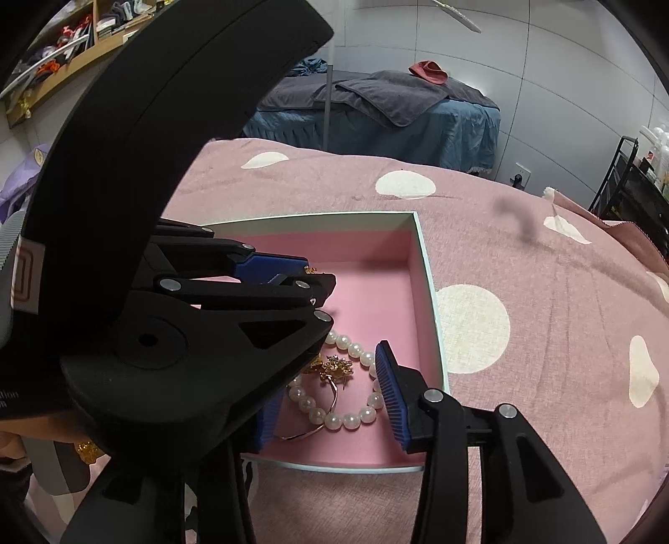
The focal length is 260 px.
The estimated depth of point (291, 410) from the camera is 5 inches.
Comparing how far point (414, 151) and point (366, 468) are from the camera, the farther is point (414, 151).
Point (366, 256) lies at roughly 8 inches from the camera.
